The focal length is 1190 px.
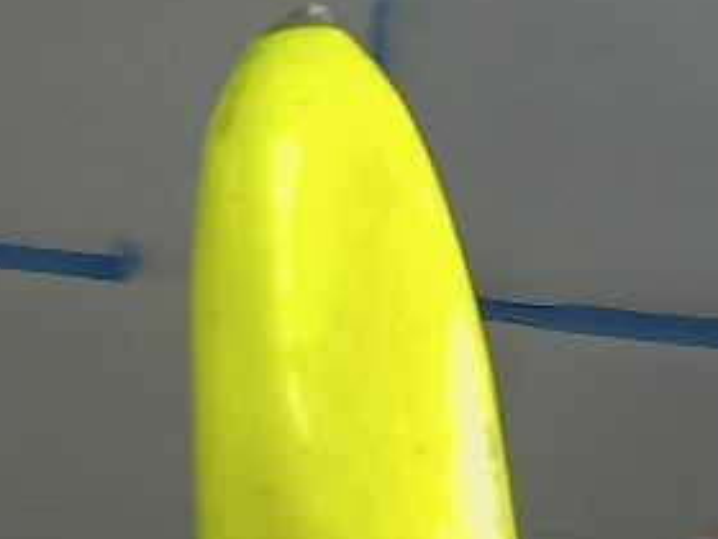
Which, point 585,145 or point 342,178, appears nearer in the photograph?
point 342,178

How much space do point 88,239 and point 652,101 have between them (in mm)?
222

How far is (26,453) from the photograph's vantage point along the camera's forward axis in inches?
18.02

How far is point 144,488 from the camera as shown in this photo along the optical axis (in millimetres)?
444

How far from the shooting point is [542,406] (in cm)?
41.8

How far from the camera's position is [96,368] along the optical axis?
1.502 ft

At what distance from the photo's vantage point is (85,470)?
45.1cm

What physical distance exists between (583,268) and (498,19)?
100 millimetres

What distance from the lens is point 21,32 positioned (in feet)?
1.626

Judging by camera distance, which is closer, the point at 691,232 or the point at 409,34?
the point at 691,232

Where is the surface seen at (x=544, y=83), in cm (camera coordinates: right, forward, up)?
(6.8, 43.9, 6.8)

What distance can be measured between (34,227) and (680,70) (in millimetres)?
257

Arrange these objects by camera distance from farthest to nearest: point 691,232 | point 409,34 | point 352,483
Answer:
point 409,34 → point 691,232 → point 352,483

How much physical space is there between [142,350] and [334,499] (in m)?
0.337

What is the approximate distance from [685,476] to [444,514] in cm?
29.3

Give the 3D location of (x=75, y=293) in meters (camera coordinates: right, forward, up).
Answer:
(-0.113, 0.466, -0.010)

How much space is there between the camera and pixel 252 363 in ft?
0.447

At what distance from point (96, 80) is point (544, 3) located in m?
0.183

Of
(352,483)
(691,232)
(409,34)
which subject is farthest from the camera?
(409,34)

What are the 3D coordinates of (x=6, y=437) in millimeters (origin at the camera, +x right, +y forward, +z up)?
(-139, 461, -66)

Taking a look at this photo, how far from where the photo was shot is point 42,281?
0.470 m

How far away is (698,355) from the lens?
41.0cm
